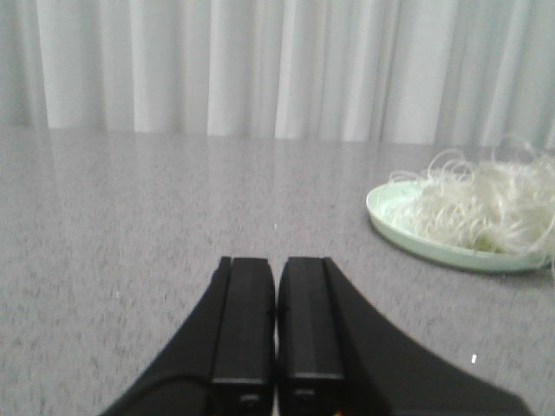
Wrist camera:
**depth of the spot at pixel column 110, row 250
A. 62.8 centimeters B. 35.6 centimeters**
B. 35.6 centimeters

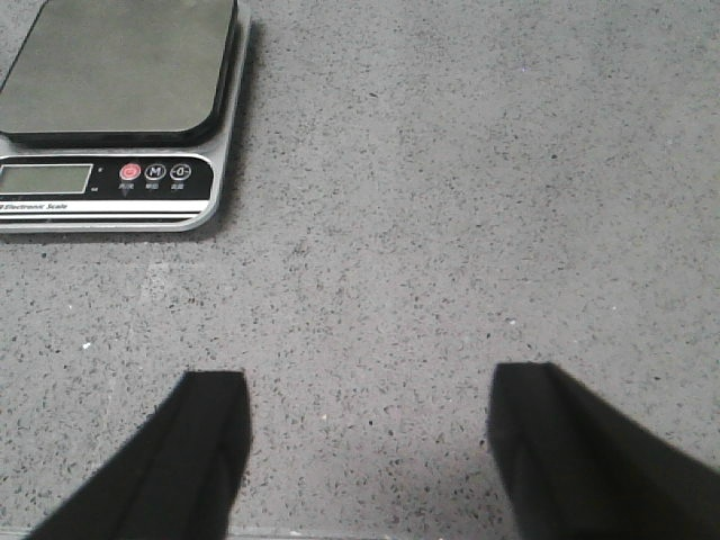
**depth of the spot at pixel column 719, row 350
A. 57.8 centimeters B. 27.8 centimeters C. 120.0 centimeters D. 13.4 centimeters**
B. 27.8 centimeters

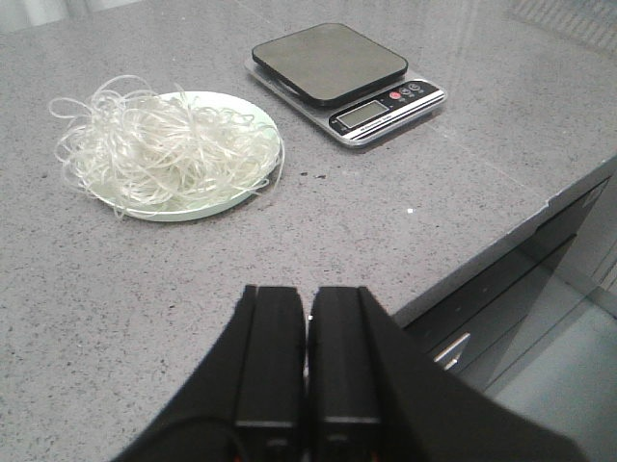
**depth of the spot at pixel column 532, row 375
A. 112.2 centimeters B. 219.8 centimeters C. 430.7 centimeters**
A. 112.2 centimeters

